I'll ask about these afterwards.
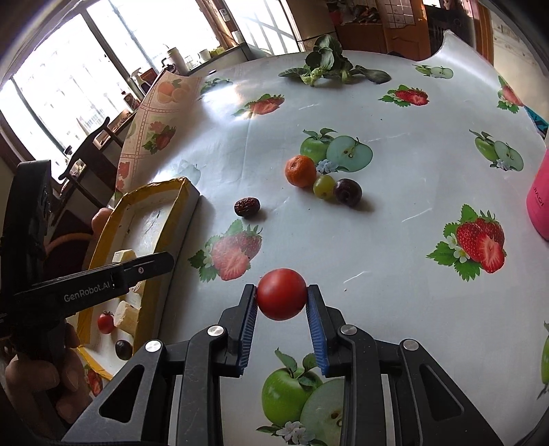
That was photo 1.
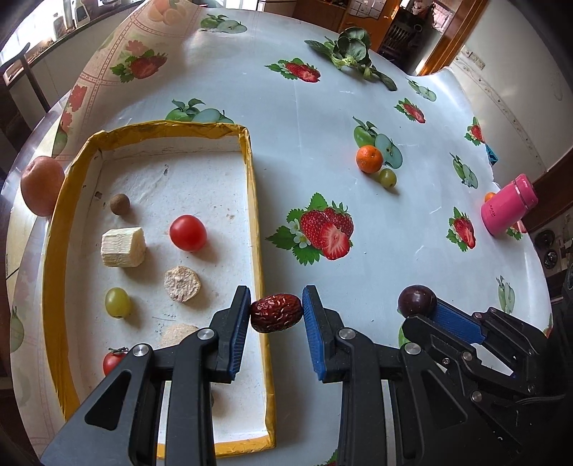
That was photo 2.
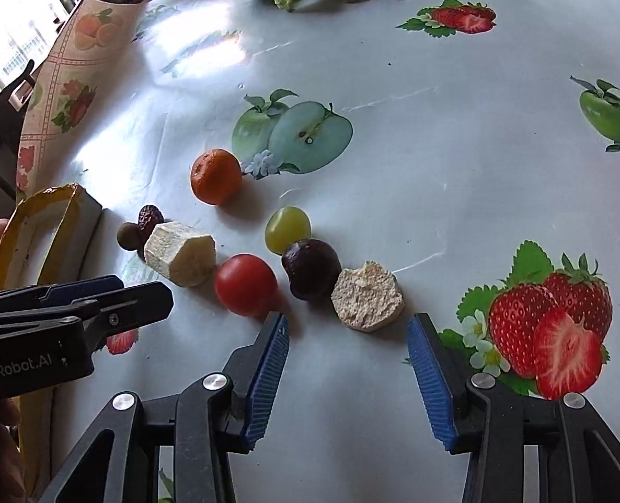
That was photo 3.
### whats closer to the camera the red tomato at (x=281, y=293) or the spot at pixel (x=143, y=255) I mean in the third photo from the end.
the red tomato at (x=281, y=293)

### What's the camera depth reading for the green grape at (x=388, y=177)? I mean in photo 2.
0.247 metres

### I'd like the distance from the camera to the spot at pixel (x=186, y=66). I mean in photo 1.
1.021 metres

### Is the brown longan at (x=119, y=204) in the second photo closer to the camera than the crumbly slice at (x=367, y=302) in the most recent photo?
nope

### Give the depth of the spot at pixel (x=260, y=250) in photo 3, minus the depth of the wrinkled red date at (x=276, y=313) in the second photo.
0.077 metres

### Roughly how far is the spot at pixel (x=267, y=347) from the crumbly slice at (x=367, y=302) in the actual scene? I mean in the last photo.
0.049 metres

